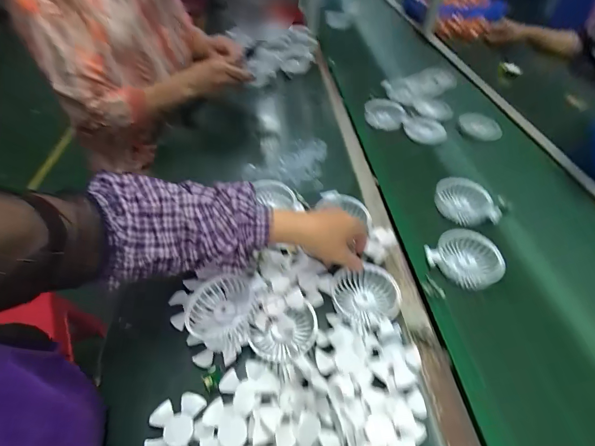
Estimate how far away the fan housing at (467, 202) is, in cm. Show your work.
Edge pixels: (435, 188), (500, 218)
True span: about 13.3 cm
Span in the image = sqrt((500 - 435)^2 + (218 - 188)^2) = 72 px
Focal length: about 320 px
Depth = focal length * true span / span in the image = 320 * 13.3 / 72 = 59.1 cm
